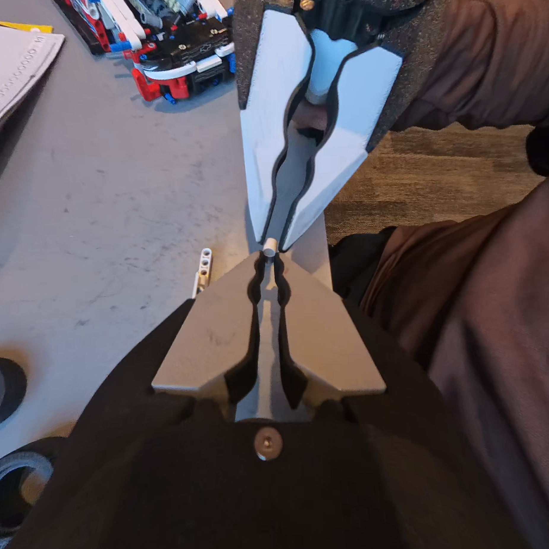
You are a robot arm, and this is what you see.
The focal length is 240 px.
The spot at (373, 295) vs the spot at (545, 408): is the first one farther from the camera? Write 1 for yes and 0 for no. 1
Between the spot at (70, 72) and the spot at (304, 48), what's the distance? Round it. 26 centimetres
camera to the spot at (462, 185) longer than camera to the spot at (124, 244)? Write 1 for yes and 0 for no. 1
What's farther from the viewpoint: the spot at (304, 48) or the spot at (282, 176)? the spot at (282, 176)
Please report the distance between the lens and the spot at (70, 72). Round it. 23 centimetres
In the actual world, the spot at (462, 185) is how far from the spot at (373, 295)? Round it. 121 centimetres
